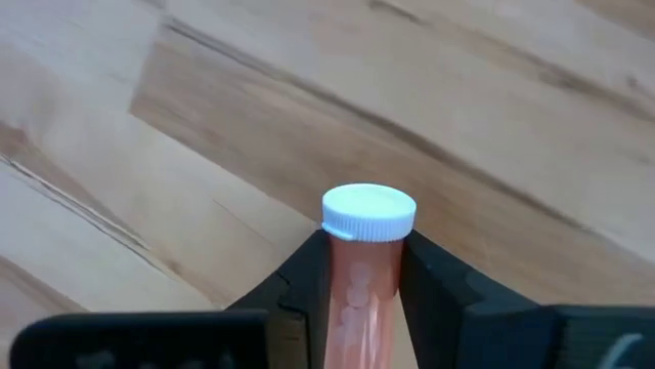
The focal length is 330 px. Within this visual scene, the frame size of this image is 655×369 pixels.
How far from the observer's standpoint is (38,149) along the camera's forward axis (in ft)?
0.452

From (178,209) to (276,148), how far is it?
4.8 cm

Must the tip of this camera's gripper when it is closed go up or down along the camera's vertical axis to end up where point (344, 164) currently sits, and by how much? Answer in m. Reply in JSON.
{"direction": "up", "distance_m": 0.026}

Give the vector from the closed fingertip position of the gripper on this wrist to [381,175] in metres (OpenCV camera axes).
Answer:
(0.006, -0.022, 0.008)

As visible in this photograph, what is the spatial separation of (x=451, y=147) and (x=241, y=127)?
2.97 inches

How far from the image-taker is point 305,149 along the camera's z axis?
0.394 feet

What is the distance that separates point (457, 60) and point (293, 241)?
85mm

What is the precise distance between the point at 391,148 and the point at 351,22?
0.145 feet

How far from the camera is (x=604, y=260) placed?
0.111 m

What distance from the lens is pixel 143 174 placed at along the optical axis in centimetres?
13.2

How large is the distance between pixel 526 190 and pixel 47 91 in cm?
18.6

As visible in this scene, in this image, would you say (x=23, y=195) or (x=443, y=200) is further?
(x=23, y=195)

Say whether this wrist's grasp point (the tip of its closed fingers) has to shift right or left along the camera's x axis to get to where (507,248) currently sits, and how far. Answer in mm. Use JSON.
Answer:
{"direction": "right", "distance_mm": 50}

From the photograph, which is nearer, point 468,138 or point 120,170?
point 468,138

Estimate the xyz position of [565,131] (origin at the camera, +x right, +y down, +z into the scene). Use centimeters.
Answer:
(7.4, -1.7, 10.6)

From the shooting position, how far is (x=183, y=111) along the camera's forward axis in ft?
0.410

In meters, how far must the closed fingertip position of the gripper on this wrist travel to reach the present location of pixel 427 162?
0.034

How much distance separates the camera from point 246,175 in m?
0.125

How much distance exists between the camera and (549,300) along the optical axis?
0.380 ft

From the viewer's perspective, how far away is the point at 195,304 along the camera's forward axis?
0.453ft

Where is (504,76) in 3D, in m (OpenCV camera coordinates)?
(0.055, -0.035, 0.106)

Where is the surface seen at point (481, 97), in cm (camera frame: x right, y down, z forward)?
(4.8, -2.9, 10.8)

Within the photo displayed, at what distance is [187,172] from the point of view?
0.423 feet

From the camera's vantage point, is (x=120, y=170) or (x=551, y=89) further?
(x=120, y=170)

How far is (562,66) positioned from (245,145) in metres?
0.109
